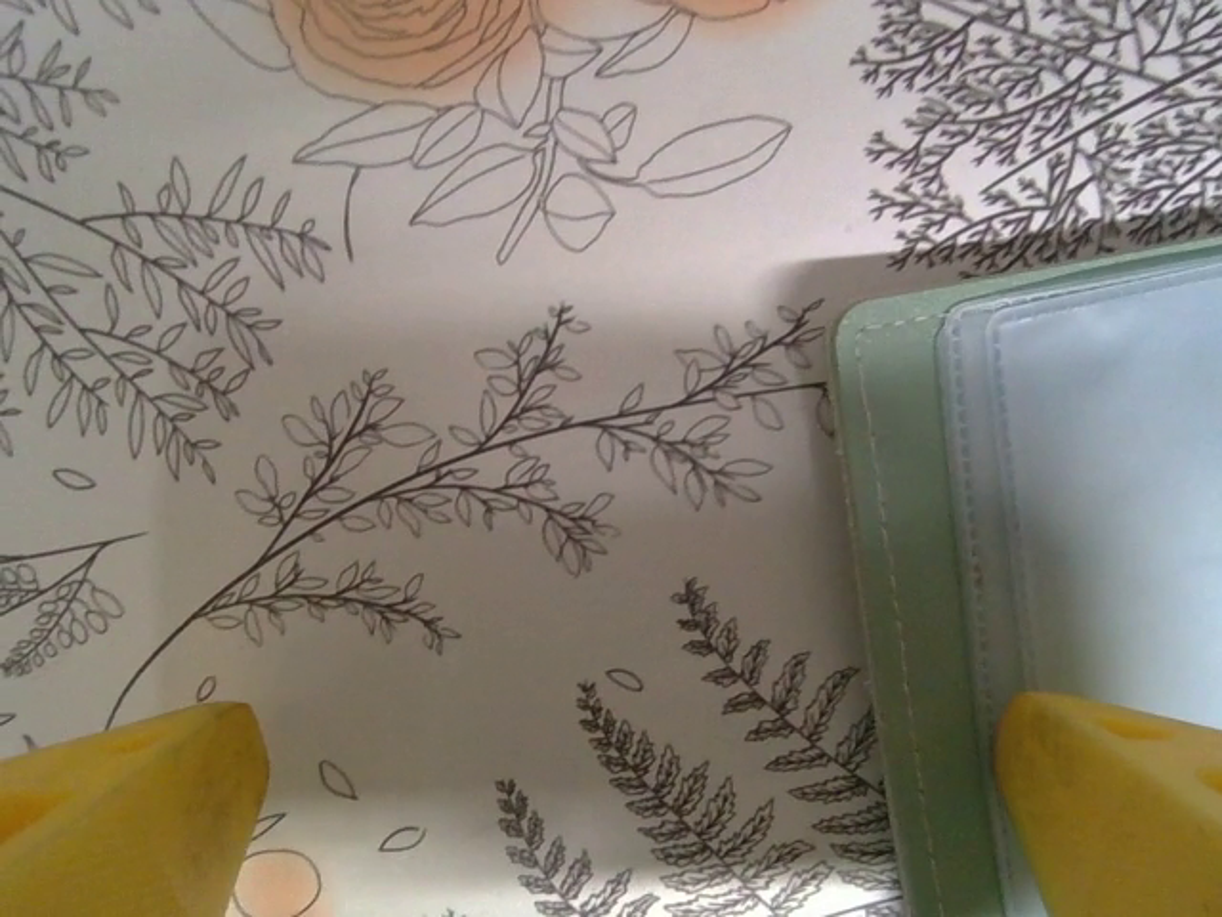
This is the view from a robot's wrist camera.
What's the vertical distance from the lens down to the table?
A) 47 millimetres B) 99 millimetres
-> B
